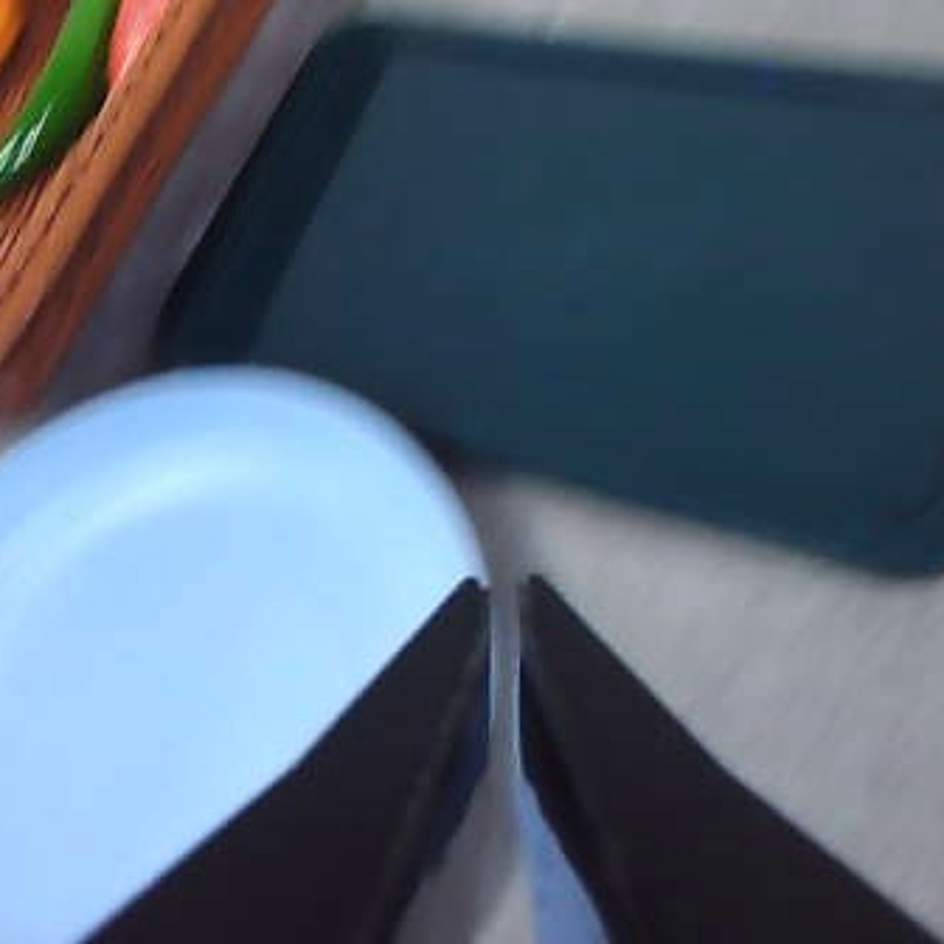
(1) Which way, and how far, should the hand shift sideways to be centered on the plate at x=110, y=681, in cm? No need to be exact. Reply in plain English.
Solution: The lateral move that lines the hand up with the plate at x=110, y=681 is 11 centimeters to the left.
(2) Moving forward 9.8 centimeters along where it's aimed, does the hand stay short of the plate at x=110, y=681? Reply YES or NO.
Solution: YES
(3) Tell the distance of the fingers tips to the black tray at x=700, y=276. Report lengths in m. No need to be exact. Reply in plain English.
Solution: The separation between the fingertips and the black tray at x=700, y=276 measures 0.26 meters.
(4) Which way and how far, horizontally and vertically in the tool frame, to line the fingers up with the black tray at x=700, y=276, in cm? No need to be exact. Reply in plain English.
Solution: To center the black tray at x=700, y=276 on the tool axis, the gripper moves 6 centimeters to the right and 5 centimeters down.
